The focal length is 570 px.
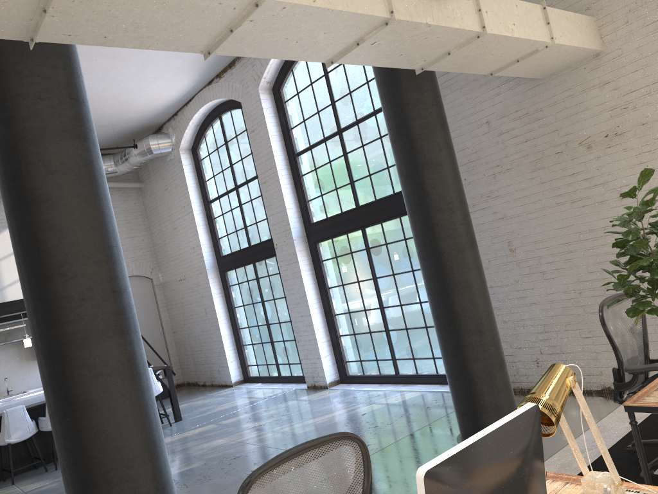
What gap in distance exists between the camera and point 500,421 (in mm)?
1459

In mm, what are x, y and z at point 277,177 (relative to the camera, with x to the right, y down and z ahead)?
(-801, -1206, 8820)

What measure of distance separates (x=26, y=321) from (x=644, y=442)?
1012cm

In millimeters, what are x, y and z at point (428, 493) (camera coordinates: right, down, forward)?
(219, 522, 1256)

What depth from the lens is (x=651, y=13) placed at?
4.56 m

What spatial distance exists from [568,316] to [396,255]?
258cm

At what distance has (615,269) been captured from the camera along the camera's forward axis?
509 centimetres

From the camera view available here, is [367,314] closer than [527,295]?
No

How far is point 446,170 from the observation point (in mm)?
4819

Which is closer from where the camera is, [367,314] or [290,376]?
[367,314]

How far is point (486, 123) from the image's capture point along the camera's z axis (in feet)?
19.2

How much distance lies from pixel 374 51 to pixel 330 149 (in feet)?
15.1

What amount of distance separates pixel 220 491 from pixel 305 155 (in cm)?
514

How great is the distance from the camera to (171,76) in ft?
30.5

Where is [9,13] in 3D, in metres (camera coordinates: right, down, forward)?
(-1.30, -0.98, 2.31)

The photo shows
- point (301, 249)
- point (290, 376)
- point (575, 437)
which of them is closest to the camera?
point (575, 437)

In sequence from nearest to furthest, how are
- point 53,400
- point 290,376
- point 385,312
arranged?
point 53,400 → point 385,312 → point 290,376

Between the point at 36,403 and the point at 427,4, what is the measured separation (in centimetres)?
739

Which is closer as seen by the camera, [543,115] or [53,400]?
[53,400]

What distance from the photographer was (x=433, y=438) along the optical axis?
17.2ft

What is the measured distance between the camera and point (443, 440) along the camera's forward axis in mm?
5115

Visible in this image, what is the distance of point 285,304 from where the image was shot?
9.76 metres

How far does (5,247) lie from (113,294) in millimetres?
6844
